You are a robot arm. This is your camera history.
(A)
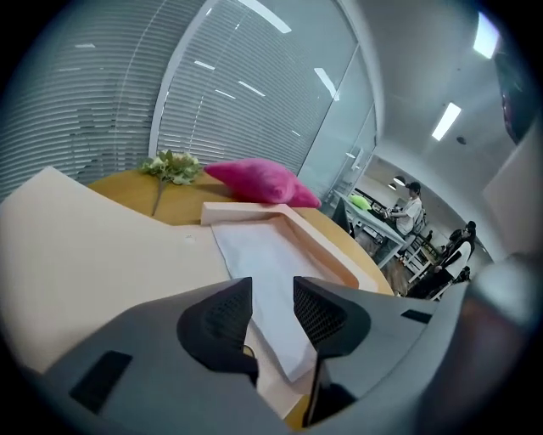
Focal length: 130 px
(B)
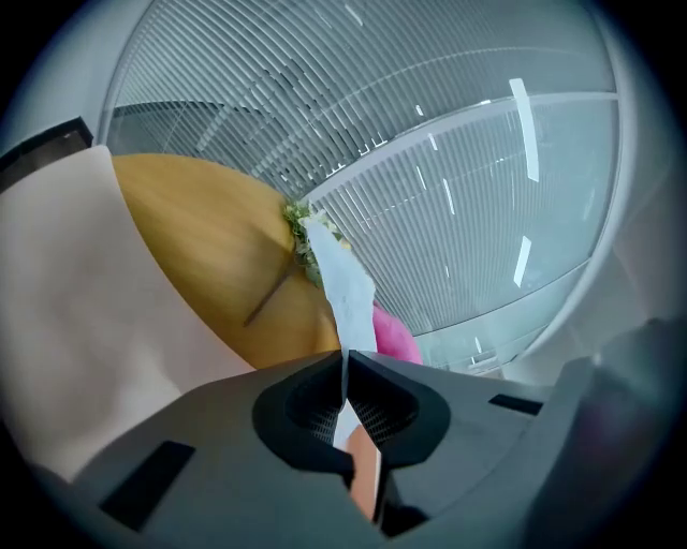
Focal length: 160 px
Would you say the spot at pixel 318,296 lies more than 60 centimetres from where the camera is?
No.

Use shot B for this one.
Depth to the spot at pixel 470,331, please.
Around 105.3 centimetres.

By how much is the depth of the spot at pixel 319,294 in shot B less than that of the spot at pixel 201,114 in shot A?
9.8 centimetres.

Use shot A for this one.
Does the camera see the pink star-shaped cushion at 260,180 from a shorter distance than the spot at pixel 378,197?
Yes.

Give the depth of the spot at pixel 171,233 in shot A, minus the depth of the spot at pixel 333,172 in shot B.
-24.6 centimetres.

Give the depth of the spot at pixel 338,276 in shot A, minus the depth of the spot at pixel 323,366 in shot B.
15.8 centimetres.

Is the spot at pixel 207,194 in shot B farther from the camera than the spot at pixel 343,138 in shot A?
No.

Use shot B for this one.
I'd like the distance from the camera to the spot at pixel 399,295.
Around 82.1 centimetres.

